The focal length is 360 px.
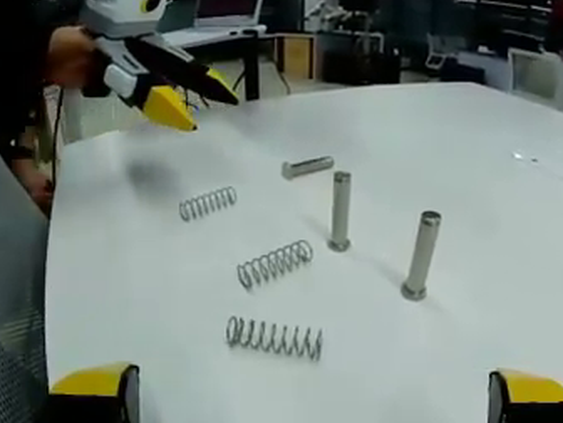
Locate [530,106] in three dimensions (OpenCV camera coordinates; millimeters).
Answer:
(687, -301, 783)

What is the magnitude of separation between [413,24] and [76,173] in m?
5.356

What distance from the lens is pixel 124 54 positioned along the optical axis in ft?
0.928

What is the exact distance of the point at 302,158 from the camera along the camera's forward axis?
0.419 m

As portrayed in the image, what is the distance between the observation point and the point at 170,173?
39.5 cm

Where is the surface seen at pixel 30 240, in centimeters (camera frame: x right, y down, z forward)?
(-24.1, 2.6, 27.9)

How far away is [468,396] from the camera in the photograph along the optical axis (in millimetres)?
143

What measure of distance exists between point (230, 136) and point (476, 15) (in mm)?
5096

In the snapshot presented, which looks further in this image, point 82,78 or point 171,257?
point 82,78

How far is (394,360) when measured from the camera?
0.558 feet

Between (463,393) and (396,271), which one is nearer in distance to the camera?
(463,393)

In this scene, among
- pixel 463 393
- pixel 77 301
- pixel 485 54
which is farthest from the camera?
pixel 485 54

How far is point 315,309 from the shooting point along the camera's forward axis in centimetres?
20.7

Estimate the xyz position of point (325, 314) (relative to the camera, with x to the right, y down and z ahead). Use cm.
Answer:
(2.6, 6.1, 20.4)

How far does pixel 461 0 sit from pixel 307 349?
18.076 ft

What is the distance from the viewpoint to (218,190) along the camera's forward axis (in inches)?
13.80

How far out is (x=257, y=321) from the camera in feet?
0.661

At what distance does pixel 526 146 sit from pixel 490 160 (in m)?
0.139

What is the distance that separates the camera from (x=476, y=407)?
13.7 cm

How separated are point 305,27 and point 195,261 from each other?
5.485 m

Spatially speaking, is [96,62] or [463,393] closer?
[463,393]

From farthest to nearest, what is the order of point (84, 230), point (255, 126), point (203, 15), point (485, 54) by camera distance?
point (485, 54)
point (203, 15)
point (255, 126)
point (84, 230)

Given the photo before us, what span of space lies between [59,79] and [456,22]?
5.275 metres
